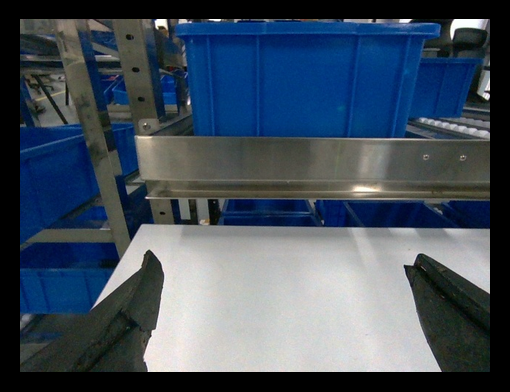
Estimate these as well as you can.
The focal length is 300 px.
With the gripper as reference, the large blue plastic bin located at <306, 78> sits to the right.
